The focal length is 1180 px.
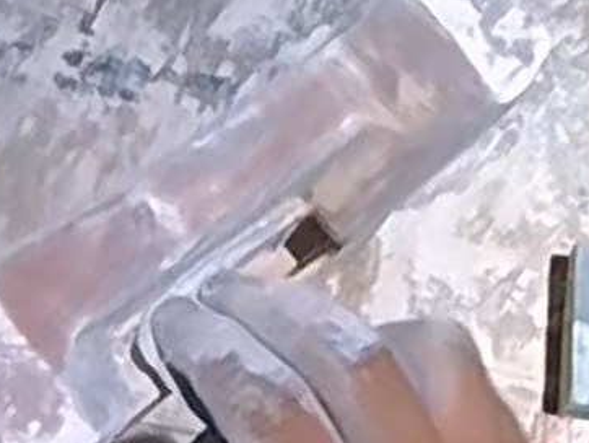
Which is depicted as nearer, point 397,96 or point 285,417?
point 285,417

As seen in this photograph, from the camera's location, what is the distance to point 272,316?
288 millimetres

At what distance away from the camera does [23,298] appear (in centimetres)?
24.7

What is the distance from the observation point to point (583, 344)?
62.1 centimetres

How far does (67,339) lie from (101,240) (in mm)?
29

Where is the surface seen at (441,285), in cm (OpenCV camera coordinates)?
(8.3, 3.6, 66.8)

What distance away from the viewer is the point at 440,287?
66.8 centimetres

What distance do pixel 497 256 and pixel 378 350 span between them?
0.413 m

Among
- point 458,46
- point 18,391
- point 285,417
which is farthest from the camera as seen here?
point 458,46

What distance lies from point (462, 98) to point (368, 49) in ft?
0.092

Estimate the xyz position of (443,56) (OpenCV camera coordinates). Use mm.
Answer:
(37, -42, 295)

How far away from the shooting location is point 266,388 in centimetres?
26.8

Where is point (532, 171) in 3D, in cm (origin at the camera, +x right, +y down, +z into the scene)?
(13.8, -2.9, 68.2)

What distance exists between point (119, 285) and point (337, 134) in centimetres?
7.2

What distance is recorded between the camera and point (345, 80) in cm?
30.7

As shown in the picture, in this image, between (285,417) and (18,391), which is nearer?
(18,391)

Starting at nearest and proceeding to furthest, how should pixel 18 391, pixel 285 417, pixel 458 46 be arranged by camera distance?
pixel 18 391
pixel 285 417
pixel 458 46

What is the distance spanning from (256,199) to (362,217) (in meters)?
0.041

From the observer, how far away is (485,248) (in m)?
0.675

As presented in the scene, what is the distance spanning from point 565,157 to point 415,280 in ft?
0.377

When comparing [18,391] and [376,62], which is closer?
[18,391]

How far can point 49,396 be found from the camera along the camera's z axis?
0.240 metres

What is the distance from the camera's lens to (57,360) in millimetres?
244
